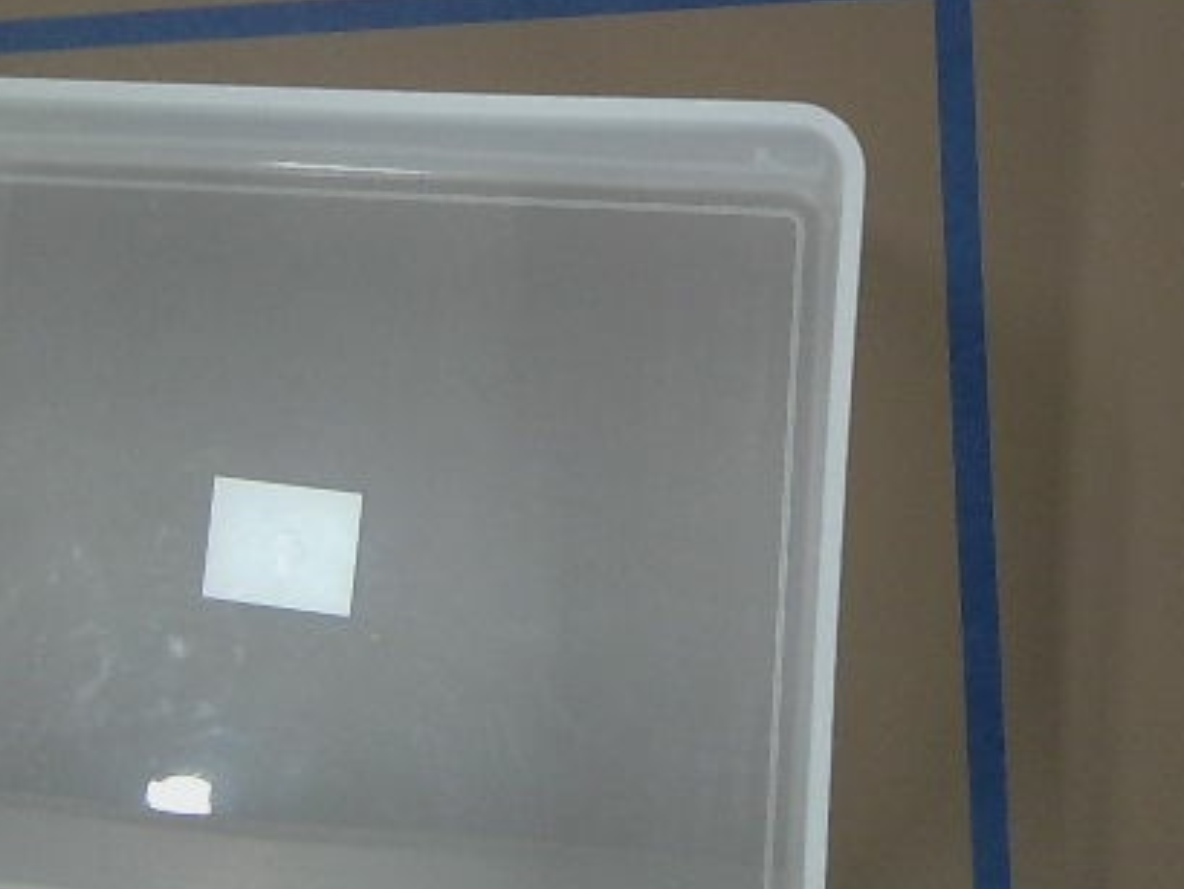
Input: How far does the camera sit from the translucent frosted-white rectangular plastic bin?
A) 23.3 centimeters
B) 39.1 centimeters
Output: B) 39.1 centimeters
Input: Would a 2 centimeters slot accommodate the white label @ (279, 542) widthwise?
A) No
B) Yes
Output: A) No
Input: From the camera, how far is the white label @ (279, 542)?
A) 39.1 centimeters
B) 11.7 centimeters
C) 26.1 centimeters
D) 17.5 centimeters
Output: A) 39.1 centimeters
